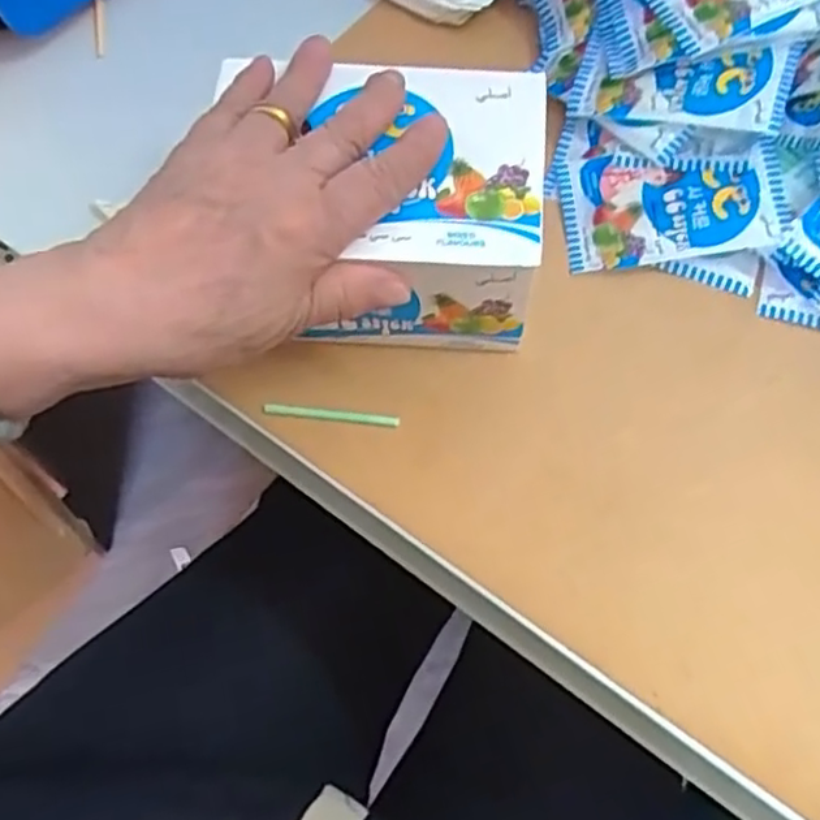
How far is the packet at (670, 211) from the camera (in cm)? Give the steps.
Opposite edges: (560, 203), (783, 187)
Physical size ≈ 10.9 cm
Apparent size = sqrt((783 - 560)^2 + (203 - 187)^2) = 224 px
Focal length ≈ 830 px
Distance from the camera = focal length * physical size / apparent size = 830 * 10.9 / 224 = 40.4 cm
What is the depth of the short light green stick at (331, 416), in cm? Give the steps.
Opposite edges: (263, 408), (399, 422)
Physical size ≈ 6.1 cm
Apparent size = sqrt((399 - 263)^2 + (422 - 408)^2) = 137 px
Distance from the camera = focal length * physical size / apparent size = 830 * 6.1 / 137 = 37.0 cm
